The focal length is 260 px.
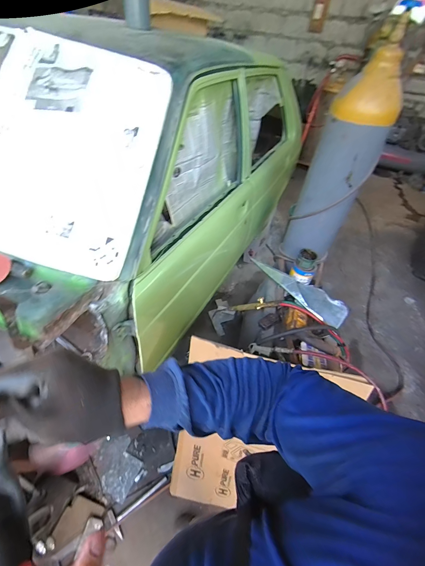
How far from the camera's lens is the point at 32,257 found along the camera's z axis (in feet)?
2.116

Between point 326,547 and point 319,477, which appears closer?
point 326,547

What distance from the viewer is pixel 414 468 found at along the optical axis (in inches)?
7.15

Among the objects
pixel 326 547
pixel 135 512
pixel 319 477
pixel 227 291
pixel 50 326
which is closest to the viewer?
pixel 326 547

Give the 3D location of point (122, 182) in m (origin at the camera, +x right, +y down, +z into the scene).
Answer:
(-0.238, -0.262, 0.686)

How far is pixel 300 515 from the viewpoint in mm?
229

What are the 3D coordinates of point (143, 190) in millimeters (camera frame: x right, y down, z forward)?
(-180, -241, 684)

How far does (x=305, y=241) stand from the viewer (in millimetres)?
1243

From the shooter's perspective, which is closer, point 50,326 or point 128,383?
point 128,383

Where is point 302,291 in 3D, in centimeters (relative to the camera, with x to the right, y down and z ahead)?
(42.4, 4.4, 122.6)

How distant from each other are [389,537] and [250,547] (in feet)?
0.481

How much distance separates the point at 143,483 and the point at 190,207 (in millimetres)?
1340

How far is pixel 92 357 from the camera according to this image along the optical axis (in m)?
0.657

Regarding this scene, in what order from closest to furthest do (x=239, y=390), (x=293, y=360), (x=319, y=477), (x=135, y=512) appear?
(x=319, y=477) < (x=239, y=390) < (x=293, y=360) < (x=135, y=512)

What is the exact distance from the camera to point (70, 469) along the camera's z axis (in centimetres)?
120.2

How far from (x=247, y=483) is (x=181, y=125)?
0.851 meters

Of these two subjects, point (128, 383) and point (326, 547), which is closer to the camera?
point (326, 547)

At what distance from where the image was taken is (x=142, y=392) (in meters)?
0.271

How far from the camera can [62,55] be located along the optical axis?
76.5cm

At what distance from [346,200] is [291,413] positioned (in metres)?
1.062

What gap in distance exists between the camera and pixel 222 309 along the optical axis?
2.045m

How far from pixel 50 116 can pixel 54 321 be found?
57.1 centimetres

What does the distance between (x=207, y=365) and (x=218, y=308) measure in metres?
1.726
